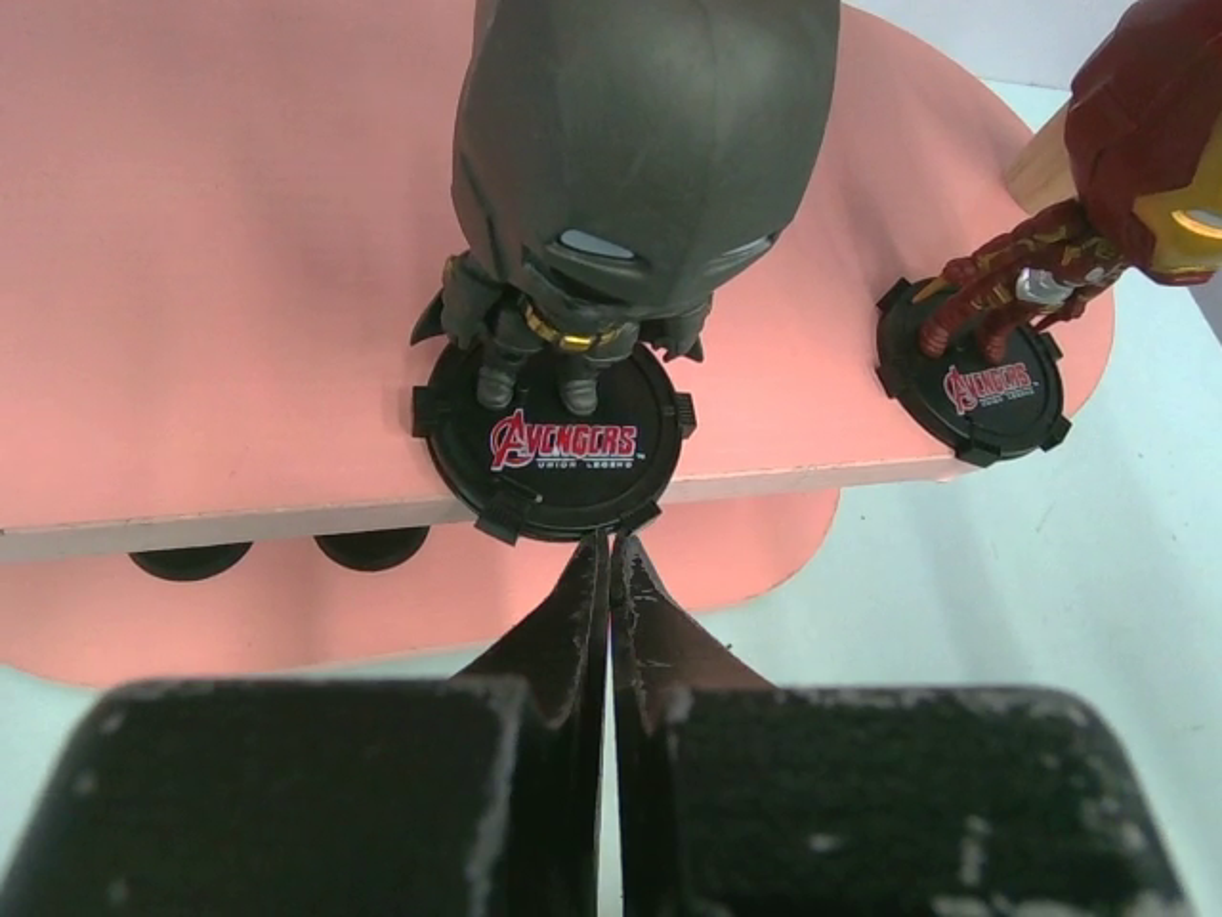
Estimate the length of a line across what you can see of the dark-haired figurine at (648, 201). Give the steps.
True size ~ 4.3 cm
Edges: (453, 162), (783, 228)
Size in pixels = sqrt((783 - 453)**2 + (228 - 162)**2) = 337 px
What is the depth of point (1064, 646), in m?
0.413
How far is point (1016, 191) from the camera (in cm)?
24.0
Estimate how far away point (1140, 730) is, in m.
0.404
